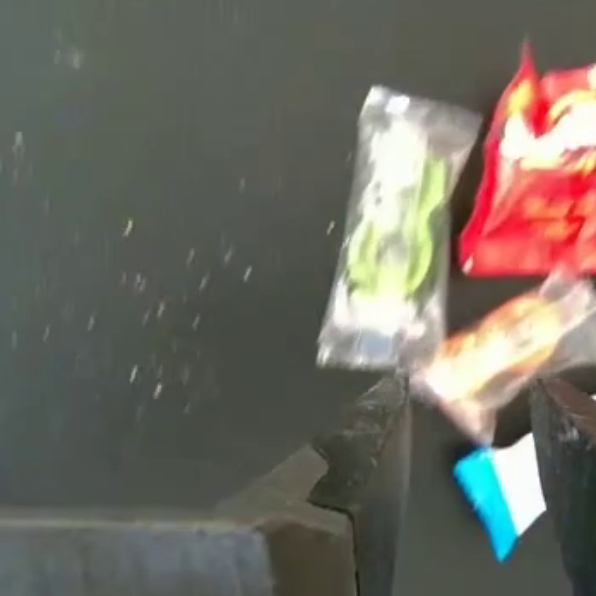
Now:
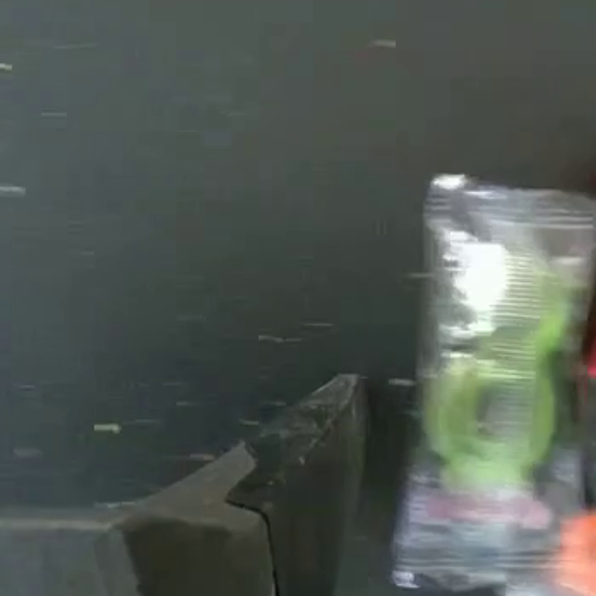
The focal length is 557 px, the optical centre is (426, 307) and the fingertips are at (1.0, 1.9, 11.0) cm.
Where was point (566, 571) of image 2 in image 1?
[434, 378]
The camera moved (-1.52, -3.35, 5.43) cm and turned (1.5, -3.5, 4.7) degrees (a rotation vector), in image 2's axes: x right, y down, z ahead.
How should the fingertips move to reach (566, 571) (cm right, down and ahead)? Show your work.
Same point in image 1: (434, 378)
Lens distortion: small
Without the rotation = (434, 378) rotated by (-1.5, 3.5, -4.7) degrees = (475, 391)
Shift in y = 391 - 571 = -180 px
Pixels from centre = 391 - 307 = 84 px
Depth = (focal length * move down - pixels from centre * move ahead) / shift = (557 * (-3.35) - 84 * 5.43) / (-180) = (-1865.95 - 456.12) / (-180) = -2322.07 / (-180) = 12.9 cm
Right of the camera = (x - centre x) * depth / focal length = (566 - 426) * 12.9 / 557 = 3.2 cm
Down from the camera = (y - centre y) * depth / focal length = (571 - 307) * 12.9 / 557 = 6.1 cm
Offset = (right, down, depth) - fingertips = (3.2, 6.1, 12.9) - (1.0, 1.9, 11.0) = (2.2, 4.2, 1.9) cm
Between the fingers? no
